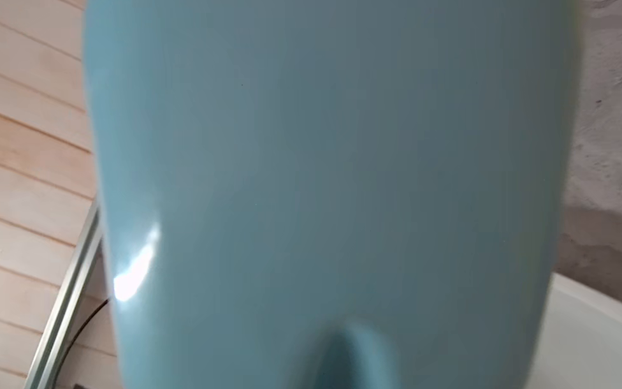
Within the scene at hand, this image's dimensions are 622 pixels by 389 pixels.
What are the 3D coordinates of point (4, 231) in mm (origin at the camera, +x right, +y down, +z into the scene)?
(-461, 52, 668)

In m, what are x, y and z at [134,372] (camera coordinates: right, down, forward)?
(-0.028, 0.026, 0.068)

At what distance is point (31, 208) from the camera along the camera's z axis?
26.51 inches

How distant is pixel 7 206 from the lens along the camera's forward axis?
2.193 feet

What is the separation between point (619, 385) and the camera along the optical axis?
0.825ft

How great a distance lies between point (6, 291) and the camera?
0.670m

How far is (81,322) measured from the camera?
0.689 meters

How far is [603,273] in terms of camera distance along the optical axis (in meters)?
0.288

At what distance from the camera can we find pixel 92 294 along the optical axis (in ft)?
2.265

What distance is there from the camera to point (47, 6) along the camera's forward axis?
669mm
